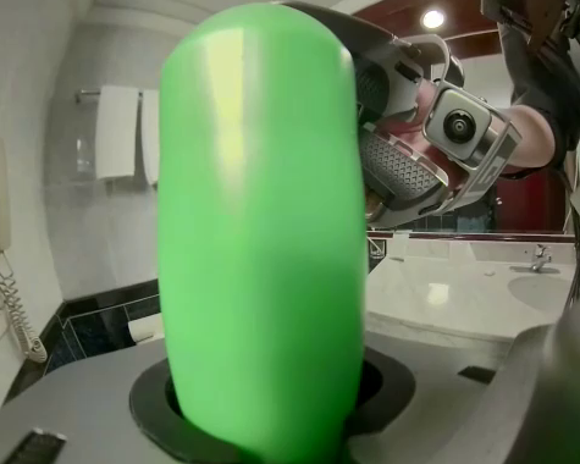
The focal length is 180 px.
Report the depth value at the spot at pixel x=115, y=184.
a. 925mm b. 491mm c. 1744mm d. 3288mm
b. 491mm
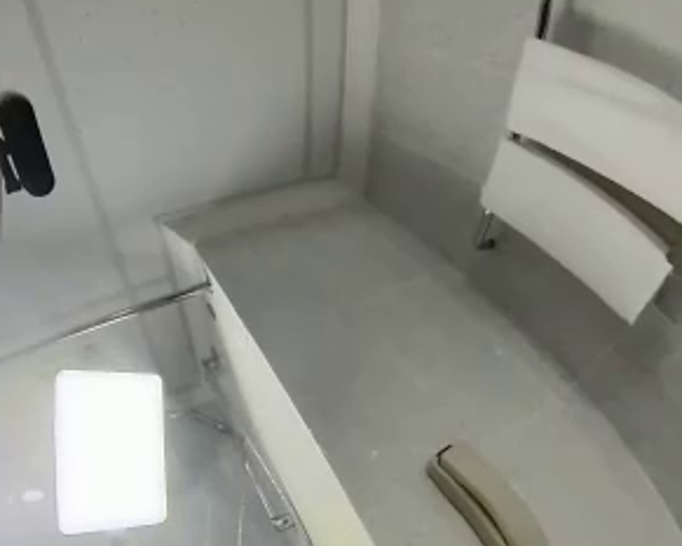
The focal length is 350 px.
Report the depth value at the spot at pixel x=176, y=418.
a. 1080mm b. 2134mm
a. 1080mm
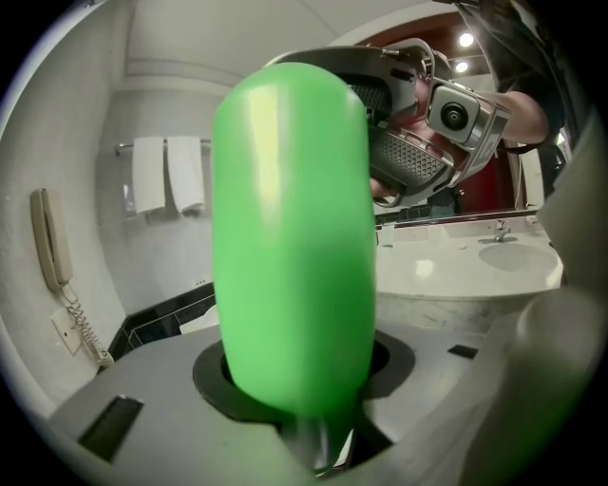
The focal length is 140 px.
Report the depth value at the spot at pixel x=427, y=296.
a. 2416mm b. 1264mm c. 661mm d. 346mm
d. 346mm
